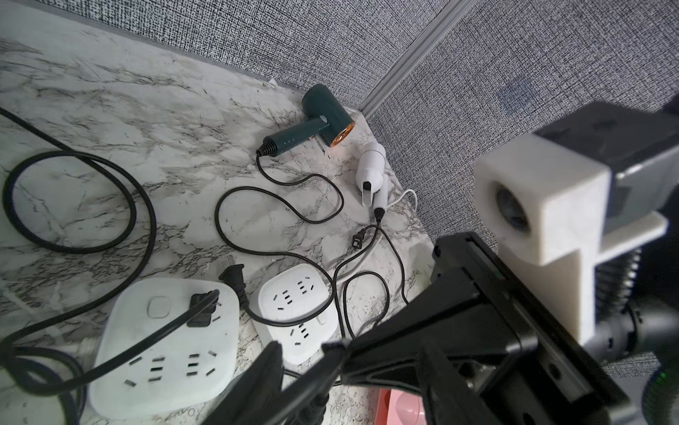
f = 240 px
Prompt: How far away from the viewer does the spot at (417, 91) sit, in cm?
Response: The spot at (417, 91) sits about 72.3 cm away.

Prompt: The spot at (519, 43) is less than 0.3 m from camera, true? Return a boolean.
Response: false

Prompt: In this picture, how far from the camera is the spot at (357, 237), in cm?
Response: Somewhere near 44.0 cm.

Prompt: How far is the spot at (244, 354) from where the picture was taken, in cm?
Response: Roughly 25.5 cm from the viewpoint.

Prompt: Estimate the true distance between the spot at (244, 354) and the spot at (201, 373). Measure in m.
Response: They're about 0.058 m apart.

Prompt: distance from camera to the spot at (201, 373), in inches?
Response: Roughly 7.9 in from the viewpoint.

